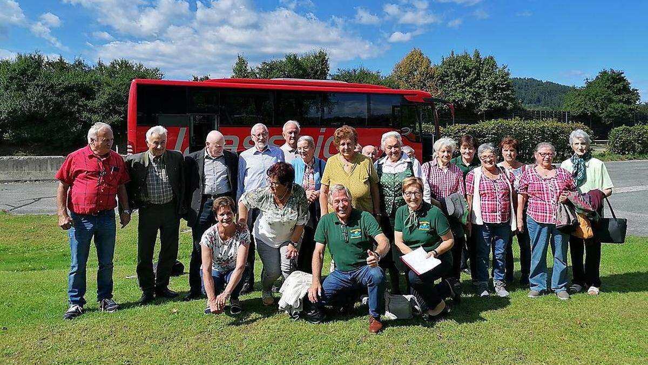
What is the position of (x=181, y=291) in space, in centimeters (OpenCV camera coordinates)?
(-165, 125, 528)

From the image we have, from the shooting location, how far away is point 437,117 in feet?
53.1

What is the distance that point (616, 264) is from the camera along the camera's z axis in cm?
619

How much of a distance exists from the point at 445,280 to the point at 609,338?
1.39 metres

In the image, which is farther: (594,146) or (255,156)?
(594,146)

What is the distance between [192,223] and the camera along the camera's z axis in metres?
4.80

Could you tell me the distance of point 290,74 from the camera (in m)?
38.0

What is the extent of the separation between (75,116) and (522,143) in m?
23.3

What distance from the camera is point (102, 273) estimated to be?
4.46 meters

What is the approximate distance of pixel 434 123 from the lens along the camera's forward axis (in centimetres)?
1592

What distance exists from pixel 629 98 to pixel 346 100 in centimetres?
4432

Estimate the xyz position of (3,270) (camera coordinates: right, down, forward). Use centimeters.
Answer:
(-458, 126, 654)

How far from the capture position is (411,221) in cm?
420

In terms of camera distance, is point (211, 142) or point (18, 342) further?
point (211, 142)

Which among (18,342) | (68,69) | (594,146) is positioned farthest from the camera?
(594,146)

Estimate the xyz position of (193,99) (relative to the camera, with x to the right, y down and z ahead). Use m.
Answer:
(-3.92, -2.49, 13.71)

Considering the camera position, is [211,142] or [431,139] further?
[431,139]

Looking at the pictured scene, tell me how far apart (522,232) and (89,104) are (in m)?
24.7

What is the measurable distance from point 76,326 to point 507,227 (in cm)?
429

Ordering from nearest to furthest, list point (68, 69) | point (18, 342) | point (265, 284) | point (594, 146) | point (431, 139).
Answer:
point (18, 342) < point (265, 284) < point (431, 139) < point (68, 69) < point (594, 146)

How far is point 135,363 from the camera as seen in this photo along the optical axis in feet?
11.2

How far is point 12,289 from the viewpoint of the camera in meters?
5.29

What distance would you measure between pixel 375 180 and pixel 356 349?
5.30 ft
